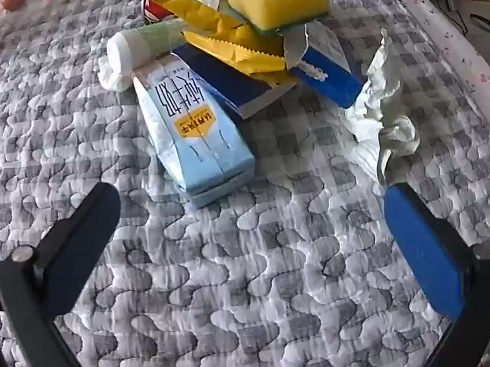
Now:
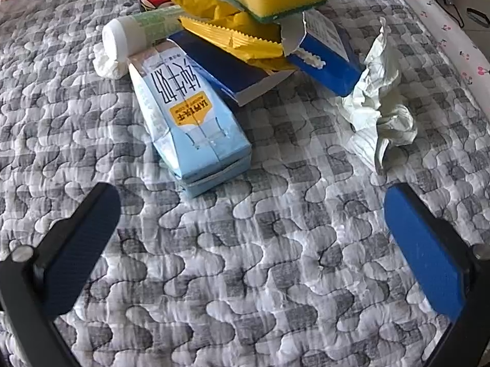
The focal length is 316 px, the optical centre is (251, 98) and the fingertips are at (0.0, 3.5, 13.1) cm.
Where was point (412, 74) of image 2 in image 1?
[415, 84]
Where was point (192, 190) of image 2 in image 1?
[197, 201]
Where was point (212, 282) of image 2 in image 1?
[217, 292]
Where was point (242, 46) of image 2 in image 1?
[245, 60]
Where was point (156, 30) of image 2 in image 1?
[160, 43]
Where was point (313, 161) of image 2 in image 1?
[317, 172]
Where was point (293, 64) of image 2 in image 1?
[296, 77]
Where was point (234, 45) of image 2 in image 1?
[237, 59]
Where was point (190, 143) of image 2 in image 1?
[194, 155]
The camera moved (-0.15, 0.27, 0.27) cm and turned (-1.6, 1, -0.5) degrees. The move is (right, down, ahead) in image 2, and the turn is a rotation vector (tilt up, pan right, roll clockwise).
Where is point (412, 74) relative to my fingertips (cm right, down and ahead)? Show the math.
In image 1: (415, 84)
Lens distortion: too large to triangulate
Depth ~ 27.3 cm
Right of the camera ~ 15.5 cm
Down from the camera ~ -2.2 cm
Offset = (right, down, depth) - fingertips = (15.5, -2.2, 27.3) - (0.0, 3.5, 13.1) = (15.5, -5.7, 14.2) cm
Is that point where the fingertips would close? no
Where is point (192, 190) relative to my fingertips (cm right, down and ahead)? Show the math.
In image 1: (197, 201)
Lens distortion: small
Corrected for the turn = (197, 201) rotated by (1.6, -1, 0.5) degrees = (191, 191)
Shift in x = 191 - 192 = -1 px, too small to triangulate
Depth ~ 19.4 cm
Right of the camera ~ -3.7 cm
Down from the camera ~ 5.9 cm
Offset = (right, down, depth) - fingertips = (-3.7, 5.9, 19.4) - (0.0, 3.5, 13.1) = (-3.7, 2.4, 6.3) cm
Is that point where the fingertips would close? no
